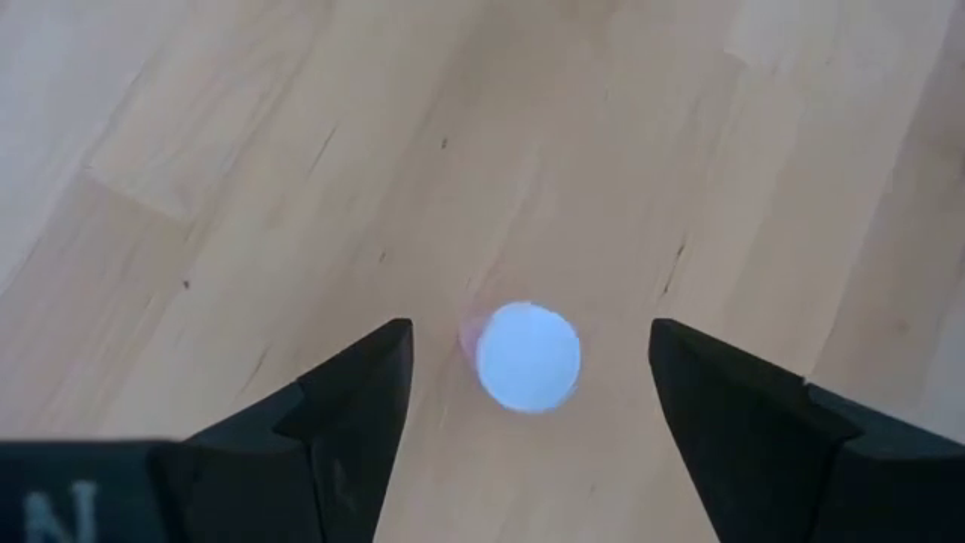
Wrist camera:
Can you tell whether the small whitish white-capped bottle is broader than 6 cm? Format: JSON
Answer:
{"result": false}
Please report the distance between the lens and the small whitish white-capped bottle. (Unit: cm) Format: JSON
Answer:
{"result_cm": 12.2}
